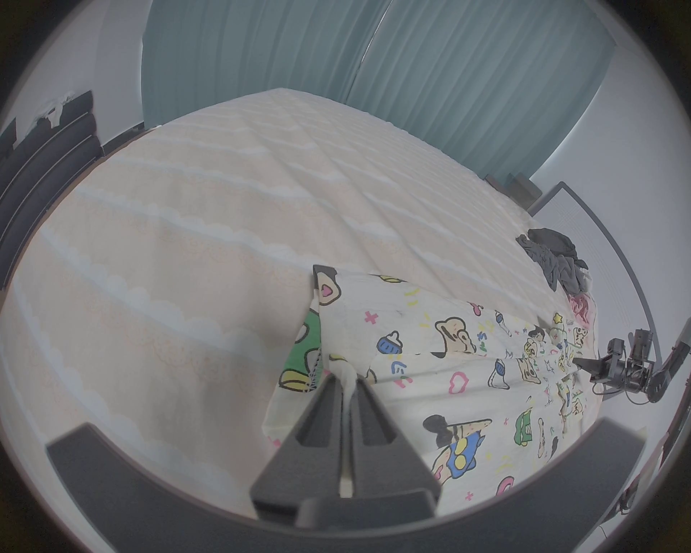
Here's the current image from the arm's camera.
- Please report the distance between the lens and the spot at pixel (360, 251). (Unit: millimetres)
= 168
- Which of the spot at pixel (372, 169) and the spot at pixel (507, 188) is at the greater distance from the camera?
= spot at pixel (507, 188)
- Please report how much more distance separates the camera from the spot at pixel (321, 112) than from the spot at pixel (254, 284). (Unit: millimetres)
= 351
